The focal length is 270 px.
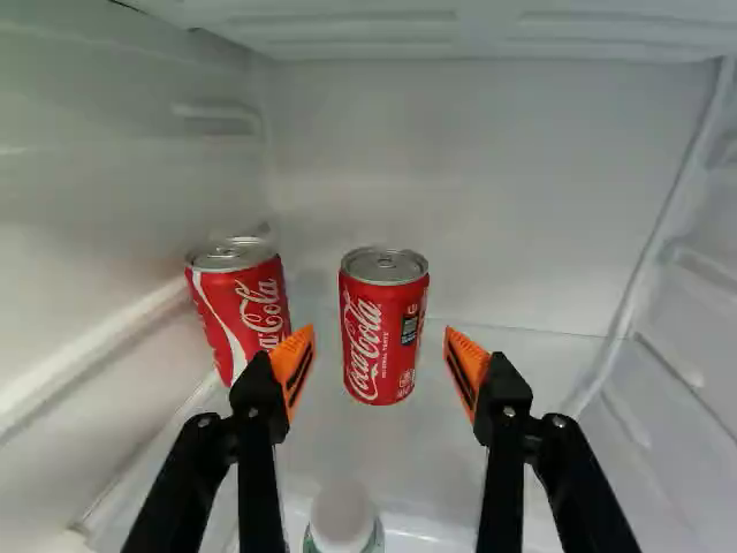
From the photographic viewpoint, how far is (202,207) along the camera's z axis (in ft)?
0.64

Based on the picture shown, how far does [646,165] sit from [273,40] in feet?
0.97

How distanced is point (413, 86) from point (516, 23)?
9.7 cm

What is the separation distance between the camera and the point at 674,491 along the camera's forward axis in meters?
0.21

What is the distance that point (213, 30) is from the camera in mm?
153

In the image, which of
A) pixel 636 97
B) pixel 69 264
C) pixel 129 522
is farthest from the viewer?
pixel 636 97

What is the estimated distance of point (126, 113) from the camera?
0.451ft

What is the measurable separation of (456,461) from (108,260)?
1.240 ft

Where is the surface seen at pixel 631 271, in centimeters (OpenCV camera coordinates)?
(24.0, -1.8, 25.8)

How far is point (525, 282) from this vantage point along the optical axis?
27.6 centimetres

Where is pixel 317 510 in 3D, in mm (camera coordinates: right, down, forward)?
(-40, 140, 171)

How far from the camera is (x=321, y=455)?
0.33 meters

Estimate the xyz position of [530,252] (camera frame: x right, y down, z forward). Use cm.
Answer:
(14.4, -3.5, 26.3)

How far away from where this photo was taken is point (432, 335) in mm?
318

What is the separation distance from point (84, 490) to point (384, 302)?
0.608 ft

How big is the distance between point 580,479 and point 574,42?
8.89 inches

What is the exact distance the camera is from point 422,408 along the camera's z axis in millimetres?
353

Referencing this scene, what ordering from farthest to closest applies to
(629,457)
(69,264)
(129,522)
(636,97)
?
(629,457)
(636,97)
(129,522)
(69,264)

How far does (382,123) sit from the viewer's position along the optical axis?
0.23 metres

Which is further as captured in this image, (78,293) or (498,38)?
(498,38)

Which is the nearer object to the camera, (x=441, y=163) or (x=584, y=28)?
(x=584, y=28)

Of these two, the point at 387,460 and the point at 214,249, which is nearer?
the point at 214,249

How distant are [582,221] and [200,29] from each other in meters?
0.33
